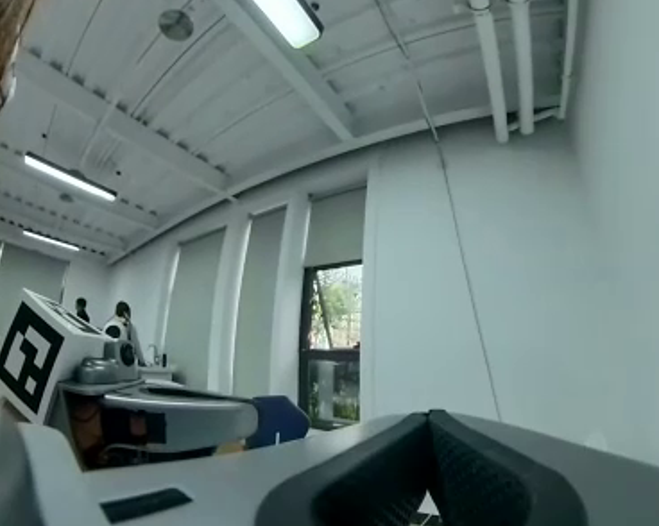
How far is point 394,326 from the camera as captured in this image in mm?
1662

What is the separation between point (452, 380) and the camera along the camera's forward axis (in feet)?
4.386

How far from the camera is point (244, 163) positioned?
9.483ft

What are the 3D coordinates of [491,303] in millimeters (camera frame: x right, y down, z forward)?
(892, 226, 1318)

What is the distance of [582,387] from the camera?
870mm

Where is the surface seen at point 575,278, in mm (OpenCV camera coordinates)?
(1286, 67, 1044)

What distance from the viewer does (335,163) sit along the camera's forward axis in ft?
8.134

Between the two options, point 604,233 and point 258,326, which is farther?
point 258,326

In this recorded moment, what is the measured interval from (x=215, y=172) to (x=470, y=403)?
320.1cm

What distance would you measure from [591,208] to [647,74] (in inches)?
36.67

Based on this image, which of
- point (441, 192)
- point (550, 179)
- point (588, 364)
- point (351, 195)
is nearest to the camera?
point (588, 364)

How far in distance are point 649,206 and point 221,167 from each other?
135.95 inches

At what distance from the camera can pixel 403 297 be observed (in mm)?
1681

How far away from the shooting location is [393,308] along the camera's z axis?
170.5 centimetres

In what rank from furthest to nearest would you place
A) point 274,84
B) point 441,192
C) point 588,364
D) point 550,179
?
point 274,84 > point 441,192 > point 550,179 > point 588,364

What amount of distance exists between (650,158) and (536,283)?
34.88 inches

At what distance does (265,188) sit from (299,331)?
1.585 metres

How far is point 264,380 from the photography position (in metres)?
2.393

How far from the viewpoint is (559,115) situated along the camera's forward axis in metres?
1.173

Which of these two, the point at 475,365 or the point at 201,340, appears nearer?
the point at 475,365

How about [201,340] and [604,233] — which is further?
[201,340]

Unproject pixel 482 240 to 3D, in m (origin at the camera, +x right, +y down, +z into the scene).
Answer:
(0.906, -0.149, 1.454)

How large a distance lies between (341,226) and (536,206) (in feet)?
5.264
